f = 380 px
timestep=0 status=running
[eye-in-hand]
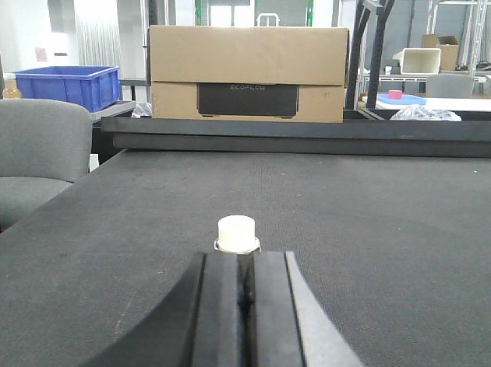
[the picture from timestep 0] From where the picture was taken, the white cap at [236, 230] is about 32.4 centimeters away.
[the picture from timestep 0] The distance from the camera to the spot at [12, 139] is 109.3 centimeters.
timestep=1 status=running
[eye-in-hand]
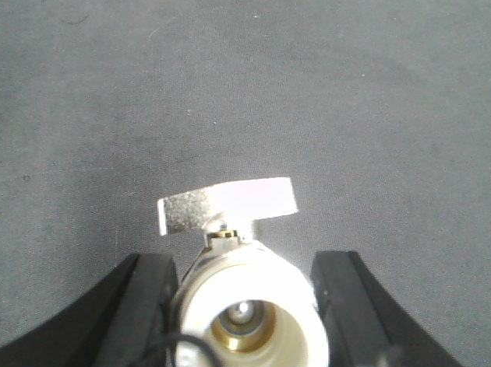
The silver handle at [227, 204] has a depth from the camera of 12.7 centimeters.
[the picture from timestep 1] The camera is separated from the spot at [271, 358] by 10.8 centimeters.
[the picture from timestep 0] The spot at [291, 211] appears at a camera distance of 58.5 centimeters.
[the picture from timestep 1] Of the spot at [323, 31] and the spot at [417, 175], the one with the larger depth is the spot at [323, 31].
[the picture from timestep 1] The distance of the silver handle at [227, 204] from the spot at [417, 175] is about 39.0 centimeters.
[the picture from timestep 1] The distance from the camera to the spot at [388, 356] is 7.5 centimeters.
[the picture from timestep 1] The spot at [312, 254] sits 42.2 centimeters from the camera.
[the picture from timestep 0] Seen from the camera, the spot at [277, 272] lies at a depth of 9.6 centimeters.
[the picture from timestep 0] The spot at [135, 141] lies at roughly 89.7 centimeters from the camera.
